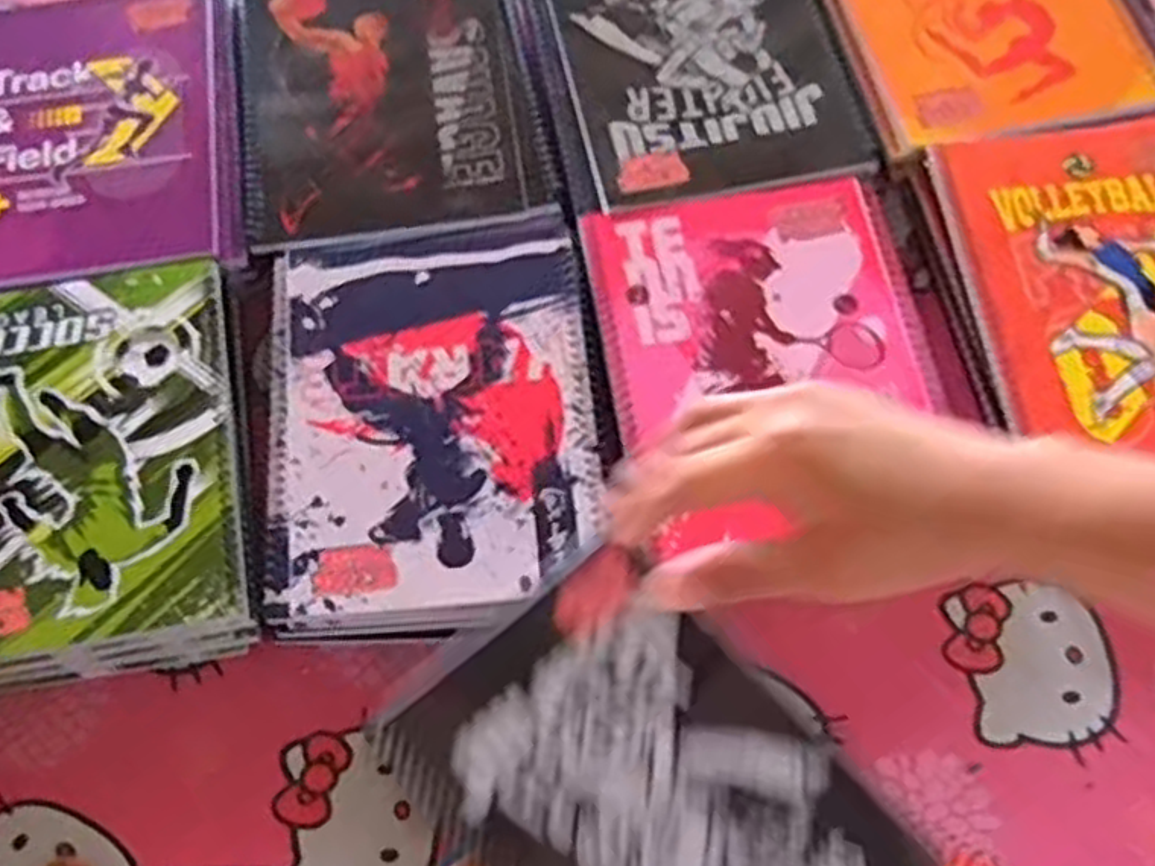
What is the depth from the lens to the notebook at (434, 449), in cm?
47.7
